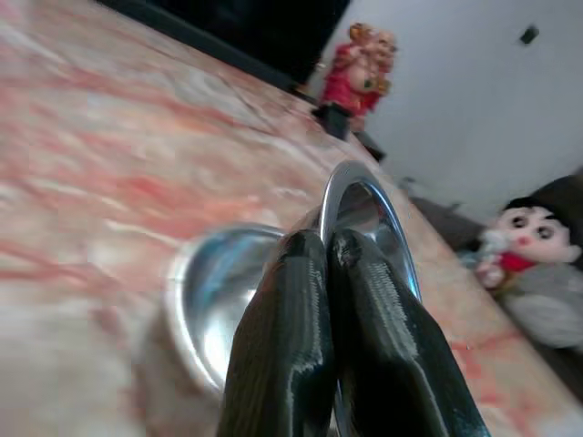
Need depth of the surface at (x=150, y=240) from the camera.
29.4 cm
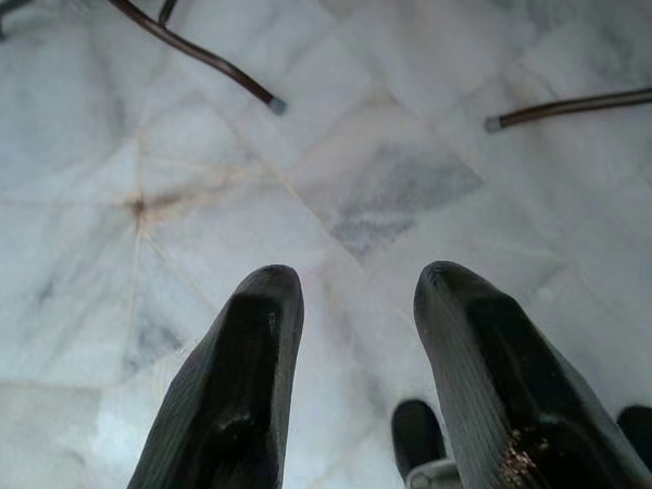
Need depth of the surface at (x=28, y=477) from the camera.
68.2 cm
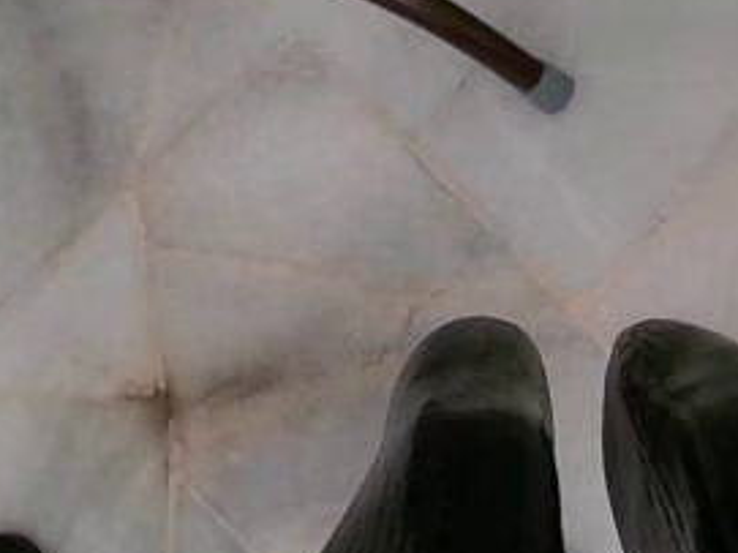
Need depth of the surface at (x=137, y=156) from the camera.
73.0 cm
